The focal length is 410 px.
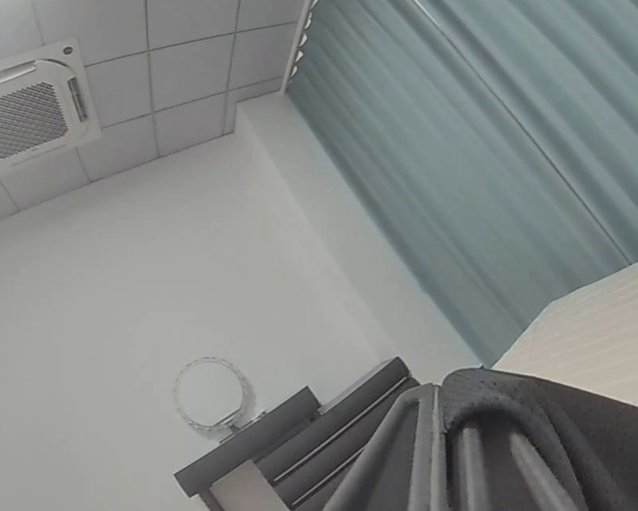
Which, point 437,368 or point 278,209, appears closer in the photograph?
point 437,368

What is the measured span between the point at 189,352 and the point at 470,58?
2650 mm

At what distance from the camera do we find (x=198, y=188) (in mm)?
3459

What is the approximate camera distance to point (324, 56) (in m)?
2.794

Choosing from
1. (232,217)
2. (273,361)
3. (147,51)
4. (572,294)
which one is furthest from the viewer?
(232,217)

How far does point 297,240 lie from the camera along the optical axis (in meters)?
3.418

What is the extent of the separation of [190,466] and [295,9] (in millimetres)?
3029

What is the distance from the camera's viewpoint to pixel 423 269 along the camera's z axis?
299.2 cm

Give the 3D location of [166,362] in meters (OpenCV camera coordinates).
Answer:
(-1.088, 0.757, 2.962)

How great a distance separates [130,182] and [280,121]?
1.338 meters

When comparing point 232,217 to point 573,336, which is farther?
point 232,217

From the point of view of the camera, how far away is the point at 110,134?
2888 millimetres

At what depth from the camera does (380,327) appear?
293.7 centimetres

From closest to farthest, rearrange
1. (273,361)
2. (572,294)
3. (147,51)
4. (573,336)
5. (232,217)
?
(573,336), (572,294), (147,51), (273,361), (232,217)

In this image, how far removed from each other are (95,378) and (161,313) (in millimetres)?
648

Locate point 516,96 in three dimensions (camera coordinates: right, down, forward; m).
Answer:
(0.897, -0.728, 1.645)

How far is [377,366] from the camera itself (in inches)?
123.28

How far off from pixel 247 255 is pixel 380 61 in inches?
70.95

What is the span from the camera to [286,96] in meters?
3.459

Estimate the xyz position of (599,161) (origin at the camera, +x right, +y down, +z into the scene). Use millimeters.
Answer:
(1188, -376, 1447)

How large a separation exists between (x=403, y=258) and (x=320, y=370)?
41.17 inches

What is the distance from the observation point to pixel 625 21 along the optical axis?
106.0 cm

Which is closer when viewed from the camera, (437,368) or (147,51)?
(147,51)
